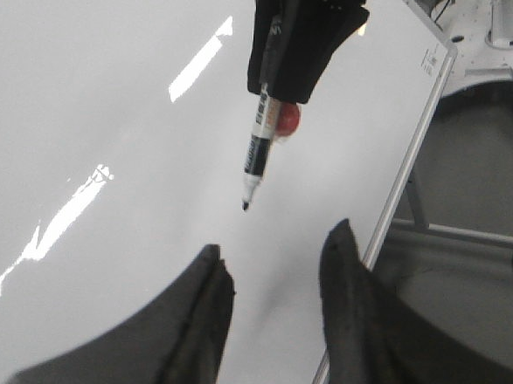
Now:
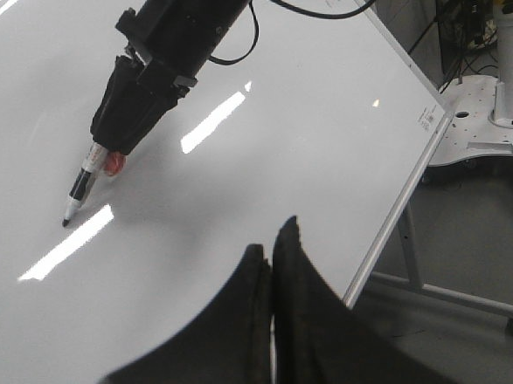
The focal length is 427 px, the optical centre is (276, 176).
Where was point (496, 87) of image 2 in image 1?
[493, 5]
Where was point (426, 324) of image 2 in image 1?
[432, 262]
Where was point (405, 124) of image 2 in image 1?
[408, 71]
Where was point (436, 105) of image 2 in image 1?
[438, 44]
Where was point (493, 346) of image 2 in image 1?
[500, 278]
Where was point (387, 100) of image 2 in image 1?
[386, 47]
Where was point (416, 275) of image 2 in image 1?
[421, 216]
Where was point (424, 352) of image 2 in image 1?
[432, 289]
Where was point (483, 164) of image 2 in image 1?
[482, 91]
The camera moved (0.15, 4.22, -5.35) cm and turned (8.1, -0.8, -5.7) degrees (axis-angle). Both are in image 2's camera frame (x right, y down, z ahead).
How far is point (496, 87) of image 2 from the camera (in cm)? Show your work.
In image 1: (493, 5)
Lens distortion: small
With the camera's turn undone = (493, 5) rotated by (-8.1, 0.8, 5.7) degrees = (504, 92)
Shift in x = 504 - 496 = 8 px, too small to triangulate
Estimated depth ~ 183.0 cm
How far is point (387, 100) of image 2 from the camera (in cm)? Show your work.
In image 1: (386, 47)
Lens distortion: small
With the camera's turn undone = (386, 47) rotated by (-8.1, 0.8, 5.7) degrees = (398, 122)
Shift in y = 122 - 100 = 22 px
Pixels from centre = 122 - 176 = -54 px
Depth = (focal length * move down - pixels from centre * move ahead) / shift = (427 * 4.22 - (-54) * (-5.35)) / 22 = (1801.94 - 288.9) / 22 = 1513.04 / 22 = 68.8 cm
